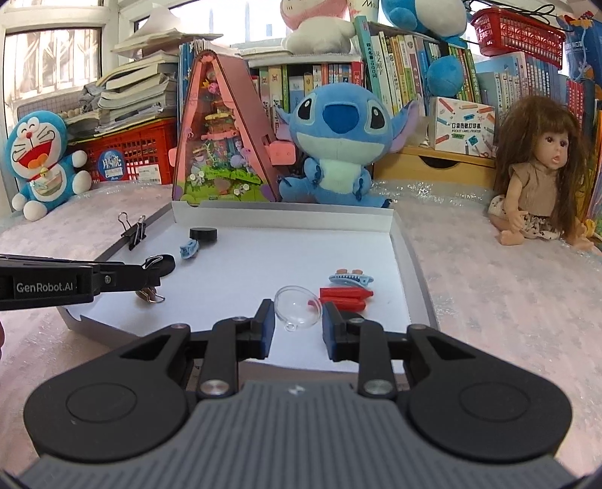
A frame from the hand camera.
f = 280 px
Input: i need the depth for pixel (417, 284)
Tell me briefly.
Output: 21.5 centimetres.
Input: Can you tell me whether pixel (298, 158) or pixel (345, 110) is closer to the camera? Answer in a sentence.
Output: The nearer one is pixel (345, 110).
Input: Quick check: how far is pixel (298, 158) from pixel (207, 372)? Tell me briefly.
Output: Straight line: 39.2 centimetres.
